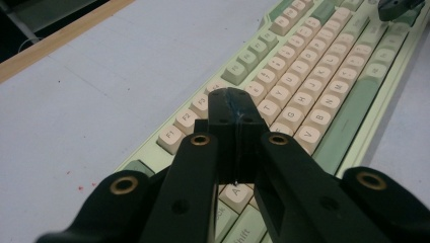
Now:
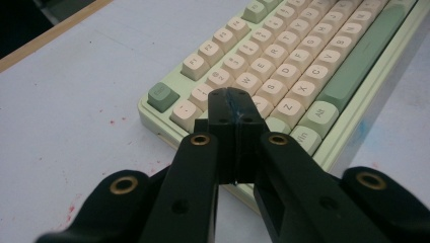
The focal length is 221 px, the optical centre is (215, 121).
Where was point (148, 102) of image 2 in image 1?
hidden
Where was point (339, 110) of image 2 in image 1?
hidden
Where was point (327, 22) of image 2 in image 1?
[306, 91]
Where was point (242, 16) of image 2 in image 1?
[222, 76]
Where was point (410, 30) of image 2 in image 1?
[383, 105]
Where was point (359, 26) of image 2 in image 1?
[337, 100]
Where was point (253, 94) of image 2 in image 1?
hidden
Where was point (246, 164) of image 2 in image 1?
on the gripper
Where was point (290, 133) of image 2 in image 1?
hidden
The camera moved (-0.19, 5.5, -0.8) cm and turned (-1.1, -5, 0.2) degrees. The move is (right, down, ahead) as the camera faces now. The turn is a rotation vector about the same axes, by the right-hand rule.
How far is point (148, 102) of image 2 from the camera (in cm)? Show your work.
Same point in image 1: hidden, so can't triangulate
Estimated depth ≈ 17.2 cm
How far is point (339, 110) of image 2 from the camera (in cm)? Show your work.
Same point in image 1: hidden, so can't triangulate
Estimated depth ≈ 14.3 cm
